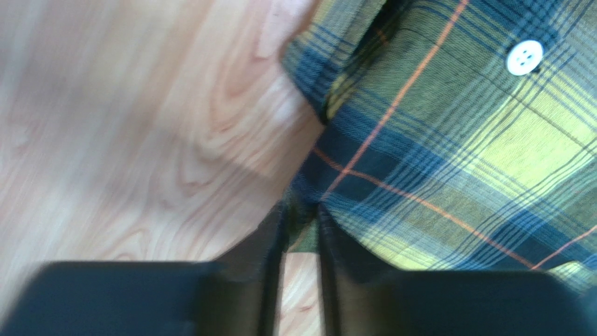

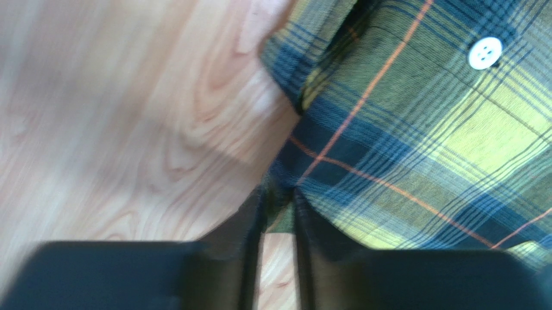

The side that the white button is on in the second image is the right.
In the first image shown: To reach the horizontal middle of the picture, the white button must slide left.
